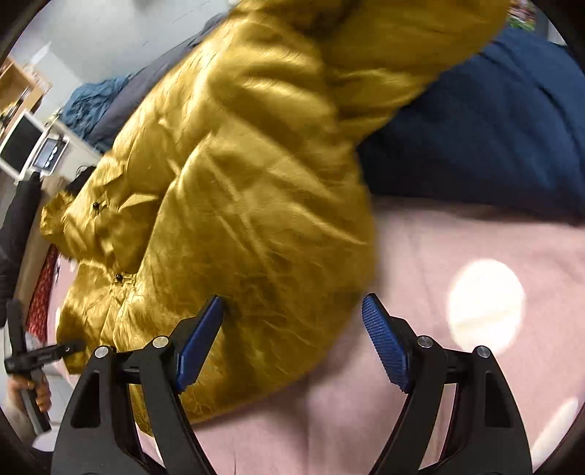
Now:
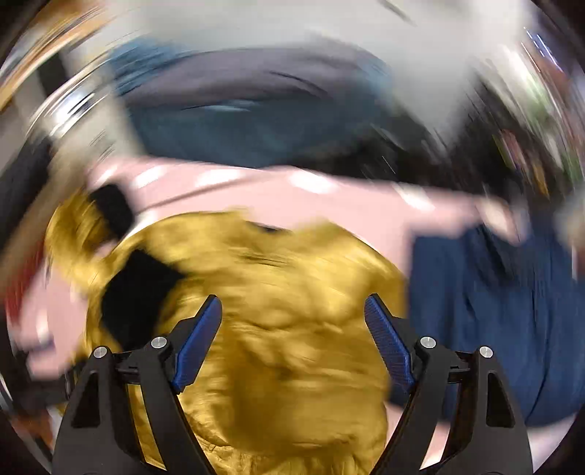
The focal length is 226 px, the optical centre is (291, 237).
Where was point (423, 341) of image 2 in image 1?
on the gripper
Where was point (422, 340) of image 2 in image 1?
on the gripper
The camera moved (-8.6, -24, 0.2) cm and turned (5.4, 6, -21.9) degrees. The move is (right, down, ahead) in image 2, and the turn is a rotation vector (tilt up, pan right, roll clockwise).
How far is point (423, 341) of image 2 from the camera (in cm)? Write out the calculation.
Match in image 1: it moves with the camera, so can't triangulate
Depth by eye ≈ 6.8 cm
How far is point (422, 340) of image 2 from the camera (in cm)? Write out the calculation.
Match in image 1: it moves with the camera, so can't triangulate
Depth by eye ≈ 6.9 cm
